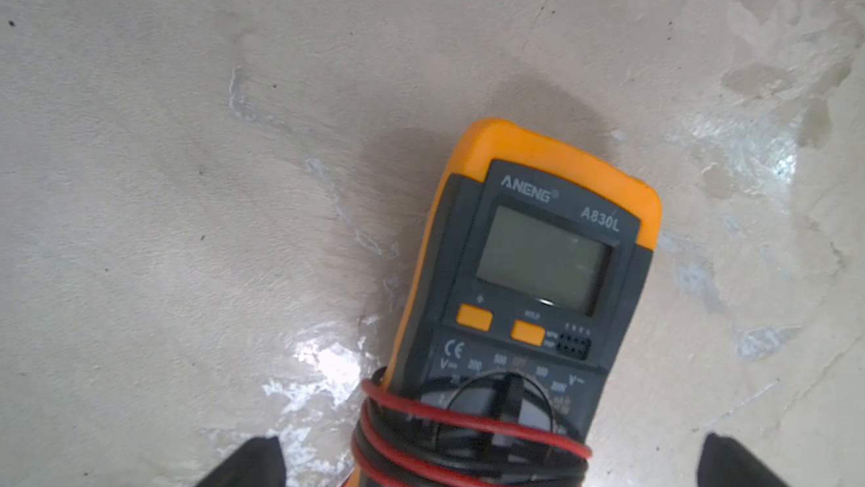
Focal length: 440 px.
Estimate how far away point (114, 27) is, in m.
0.149
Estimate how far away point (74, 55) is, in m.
0.148
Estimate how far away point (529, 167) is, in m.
0.129
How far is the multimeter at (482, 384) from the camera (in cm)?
13.8
